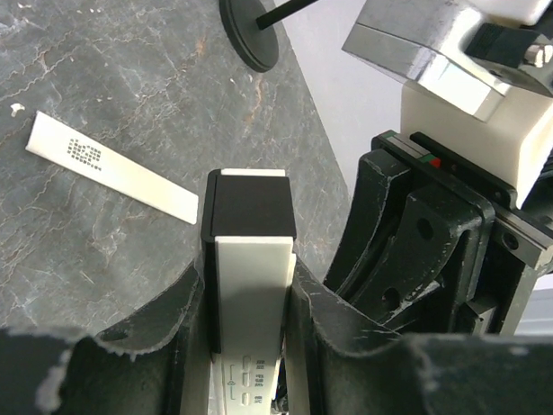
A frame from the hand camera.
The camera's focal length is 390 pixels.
Operator: Where along the depth axis is the remote control located at (x=249, y=219), counting from the camera?
A: 16 cm
B: 10 cm
Robot: B: 10 cm
Operator: depth check: the spot at pixel (x=548, y=50) vs the spot at pixel (x=339, y=369), which is farther
A: the spot at pixel (x=339, y=369)
B: the spot at pixel (x=548, y=50)
Robot: B: the spot at pixel (x=548, y=50)
Operator: Say which is nearer to the lens: the spot at pixel (x=205, y=60) or the spot at pixel (x=236, y=329).
A: the spot at pixel (x=205, y=60)
B: the spot at pixel (x=236, y=329)
Robot: B: the spot at pixel (x=236, y=329)
Operator: Give me the direct distance from the remote control located at (x=249, y=219) to the spot at pixel (x=339, y=369).
A: 24 cm
B: 11 cm
C: 5 cm
Robot: C: 5 cm
Operator: Depth-wise, the spot at pixel (x=521, y=165) or the spot at pixel (x=271, y=243): which comes first?
A: the spot at pixel (x=521, y=165)
B: the spot at pixel (x=271, y=243)
Robot: B: the spot at pixel (x=271, y=243)
Operator: What is the distance between the camera and the spot at pixel (x=415, y=35)?
A: 7 cm
B: 11 cm
Robot: B: 11 cm
Operator: What's the 3D distance the spot at pixel (x=521, y=165) to the spot at pixel (x=271, y=243)?
A: 2 cm
B: 17 cm
C: 5 cm
D: 9 cm
Robot: D: 9 cm
Operator: How far is the spot at pixel (x=236, y=329) from the spot at pixel (x=205, y=60)?
A: 76 cm
B: 37 cm
Robot: B: 37 cm
